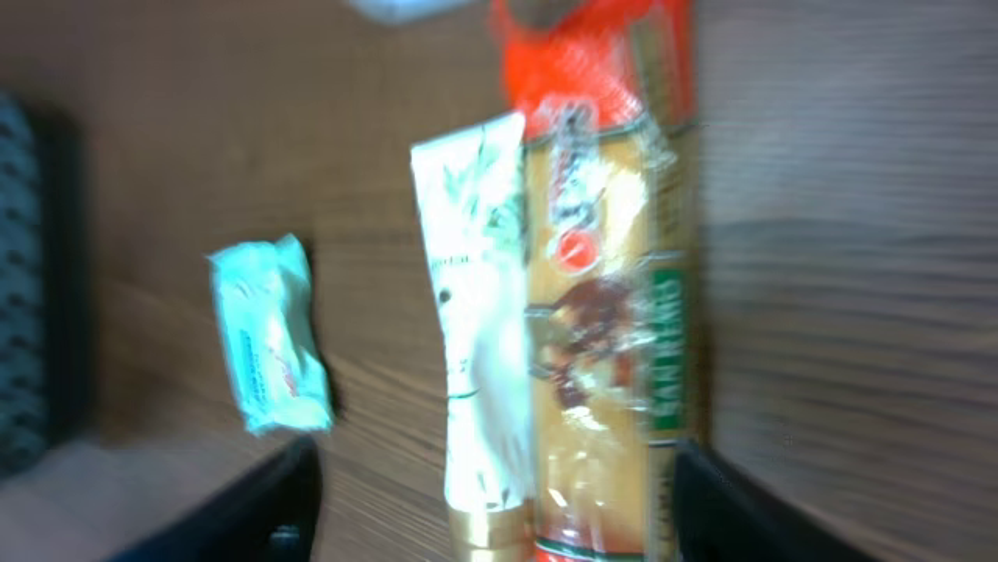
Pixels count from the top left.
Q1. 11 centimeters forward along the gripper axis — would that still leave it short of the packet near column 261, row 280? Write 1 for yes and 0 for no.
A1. 1

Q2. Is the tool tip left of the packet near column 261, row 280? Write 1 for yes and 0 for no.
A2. 0

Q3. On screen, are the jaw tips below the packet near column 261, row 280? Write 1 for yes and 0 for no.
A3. 1

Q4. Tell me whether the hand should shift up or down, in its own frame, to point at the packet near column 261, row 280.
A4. down

